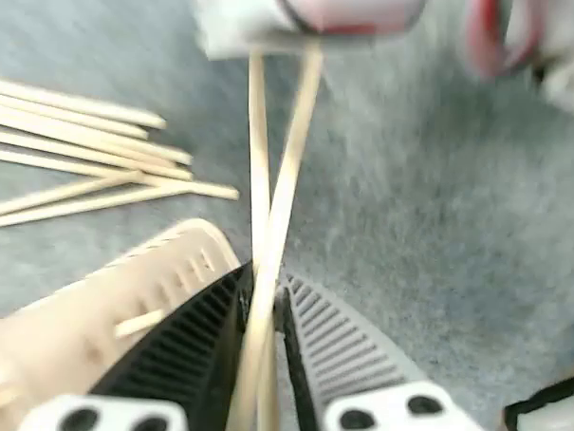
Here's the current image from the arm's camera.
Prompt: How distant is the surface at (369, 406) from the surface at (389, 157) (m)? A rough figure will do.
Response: They're about 0.16 m apart.

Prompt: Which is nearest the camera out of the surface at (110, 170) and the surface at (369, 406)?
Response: The surface at (369, 406) is closer.

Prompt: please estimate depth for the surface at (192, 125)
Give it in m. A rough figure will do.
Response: I'd say 0.24 m.

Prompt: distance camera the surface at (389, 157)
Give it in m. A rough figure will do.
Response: The surface at (389, 157) sits about 0.22 m away.

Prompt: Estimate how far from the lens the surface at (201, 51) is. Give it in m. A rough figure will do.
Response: Its depth is about 0.23 m.

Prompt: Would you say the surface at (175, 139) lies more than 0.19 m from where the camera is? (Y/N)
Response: Y

